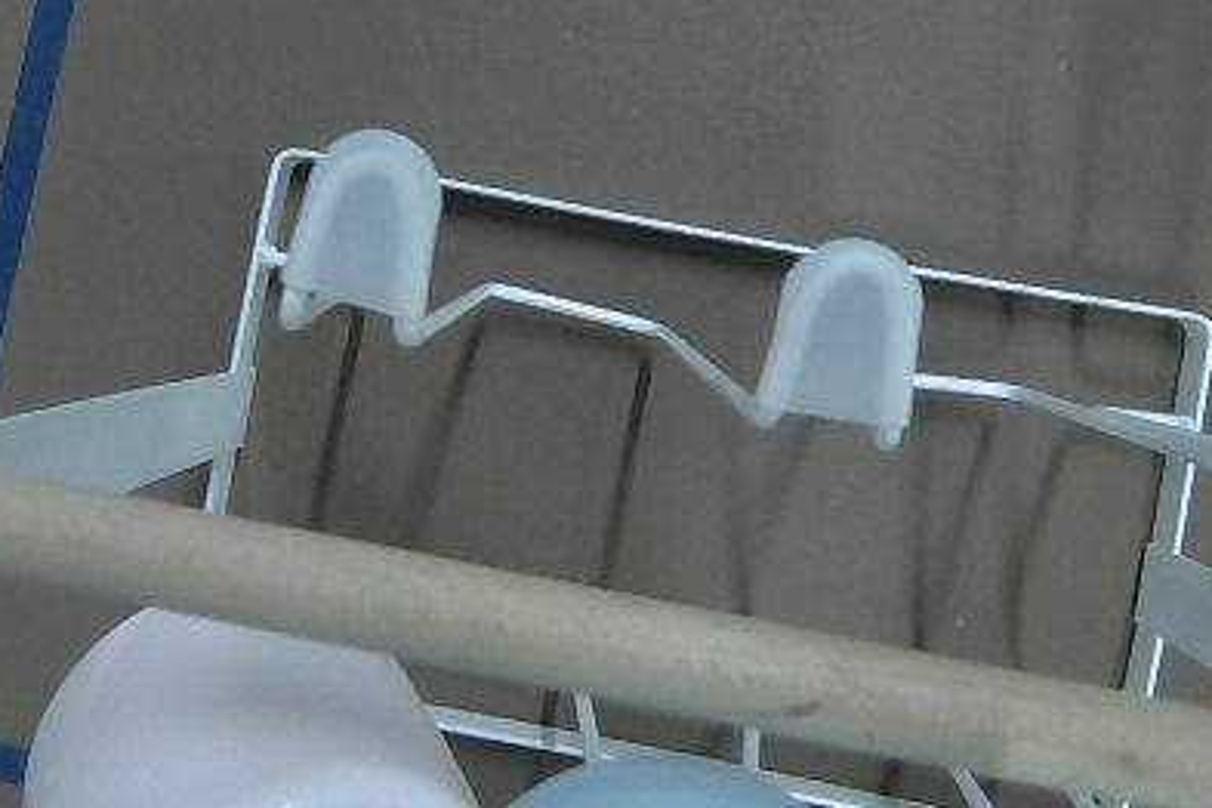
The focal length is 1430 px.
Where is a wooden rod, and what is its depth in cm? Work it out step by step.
Location: (424, 609)
Endpoints: (732, 724), (752, 621)
Size in pixels = sqrt((752 - 732)**2 + (724 - 621)**2) = 105 px
True size ~ 1.3 cm
Distance = focal length * true size / size in pixels = 1430 * 1.3 / 105 = 17.7 cm
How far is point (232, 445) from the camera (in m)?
0.348
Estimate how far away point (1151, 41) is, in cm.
34.7
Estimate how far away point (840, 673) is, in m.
0.179
